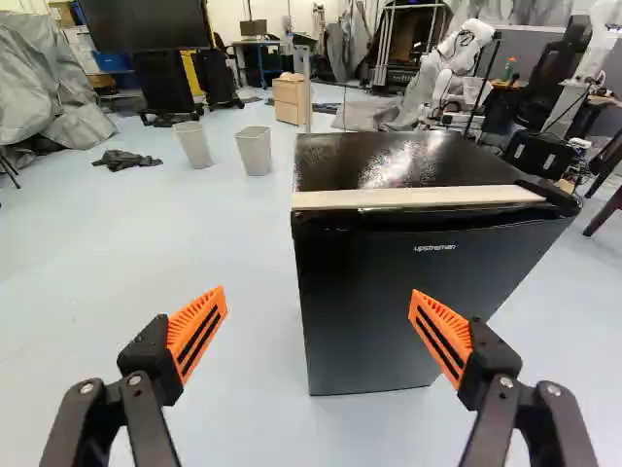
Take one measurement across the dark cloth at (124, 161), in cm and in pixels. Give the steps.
True size: about 74.2 cm
Endpoints: (95, 161), (161, 161)
Size in the image = 161 - 95 = 66 px
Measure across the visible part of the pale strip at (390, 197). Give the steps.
True size: about 42.8 cm
Endpoints: (292, 201), (535, 193)
Size in the image = sqrt((535 - 292)^2 + (201 - 193)^2) = 243 px
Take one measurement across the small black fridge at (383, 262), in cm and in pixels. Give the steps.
True size: about 45.7 cm
Endpoints: (297, 265), (539, 258)
Size in the image = sqrt((539 - 297)^2 + (265 - 258)^2) = 242 px
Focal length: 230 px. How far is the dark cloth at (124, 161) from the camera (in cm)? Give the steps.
Distance = focal length * true size / size in the image = 230 * 74.2 / 66 = 258.6 cm
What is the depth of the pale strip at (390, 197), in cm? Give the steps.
Distance = focal length * true size / size in the image = 230 * 42.8 / 243 = 40.5 cm
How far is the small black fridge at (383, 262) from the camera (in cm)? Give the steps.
Distance = focal length * true size / size in the image = 230 * 45.7 / 242 = 43.4 cm
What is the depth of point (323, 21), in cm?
712.4
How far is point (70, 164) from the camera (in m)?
2.564
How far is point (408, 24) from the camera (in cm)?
414.8
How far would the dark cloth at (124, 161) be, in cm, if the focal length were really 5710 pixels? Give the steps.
Distance = focal length * true size / size in the image = 5710 * 74.2 / 66 = 6419.4 cm
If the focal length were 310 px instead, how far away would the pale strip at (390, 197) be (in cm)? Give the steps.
Distance = focal length * true size / size in the image = 310 * 42.8 / 243 = 54.6 cm
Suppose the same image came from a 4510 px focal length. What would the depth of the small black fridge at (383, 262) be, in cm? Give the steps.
Distance = focal length * true size / size in the image = 4510 * 45.7 / 242 = 851.7 cm
